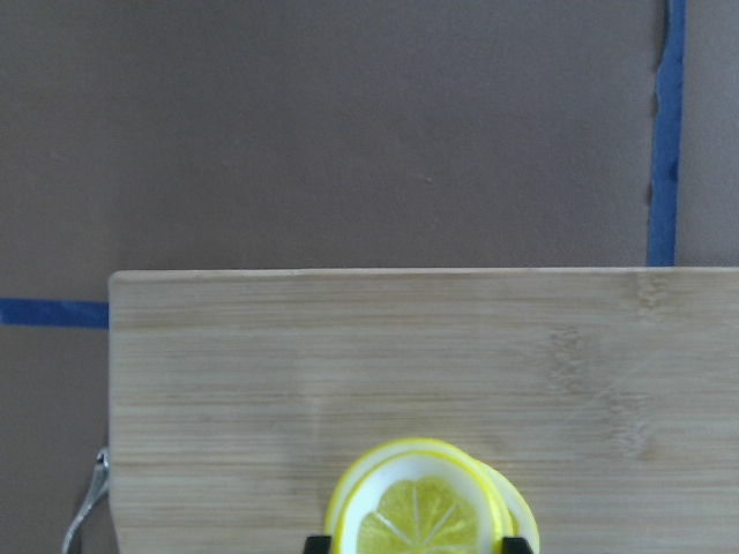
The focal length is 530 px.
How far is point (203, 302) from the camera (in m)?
0.187
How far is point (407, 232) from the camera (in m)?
0.202
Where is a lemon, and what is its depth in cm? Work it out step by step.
Pixel: (422, 502)
Opposite edges: (344, 502), (500, 502)
Size in the image = 500 - 344 = 156 px
Real size ~ 4.3 cm
Distance = focal length * real size / size in the image = 530 * 4.3 / 156 = 14.6 cm
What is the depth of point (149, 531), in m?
0.188
